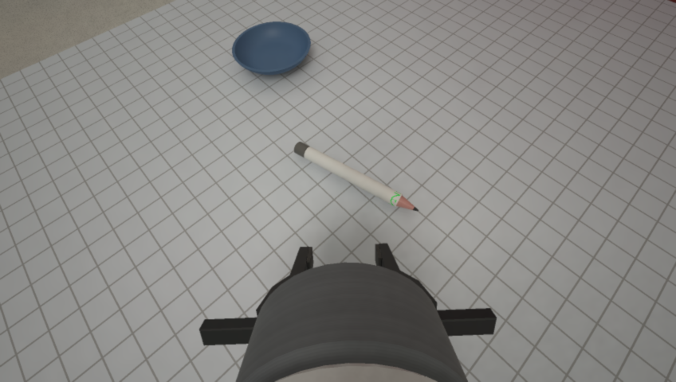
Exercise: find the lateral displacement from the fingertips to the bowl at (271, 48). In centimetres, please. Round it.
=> 8 cm left
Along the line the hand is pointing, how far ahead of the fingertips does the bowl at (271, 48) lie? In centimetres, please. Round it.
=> 22 cm
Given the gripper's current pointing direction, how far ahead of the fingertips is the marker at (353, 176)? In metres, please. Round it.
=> 0.08 m
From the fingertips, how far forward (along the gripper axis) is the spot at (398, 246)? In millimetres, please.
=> 47 mm
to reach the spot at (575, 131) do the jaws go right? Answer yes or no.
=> Yes
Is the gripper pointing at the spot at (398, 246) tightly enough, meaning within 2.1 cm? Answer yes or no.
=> No
